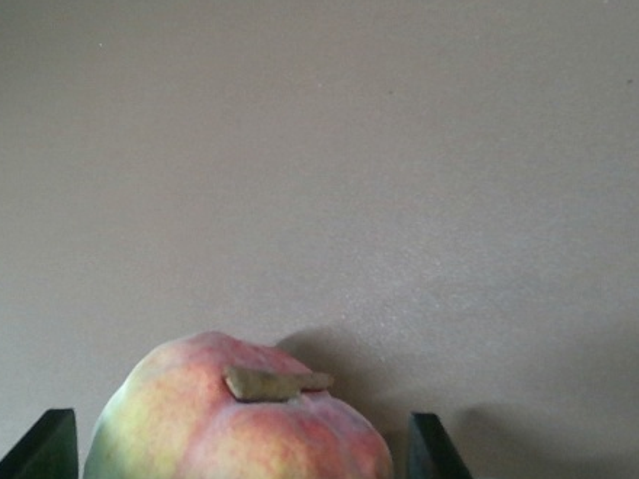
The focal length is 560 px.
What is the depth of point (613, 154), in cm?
15.6
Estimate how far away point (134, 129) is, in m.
0.25
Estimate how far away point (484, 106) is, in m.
0.18
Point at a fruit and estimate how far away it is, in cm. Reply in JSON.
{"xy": [205, 478], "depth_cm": 12.2}
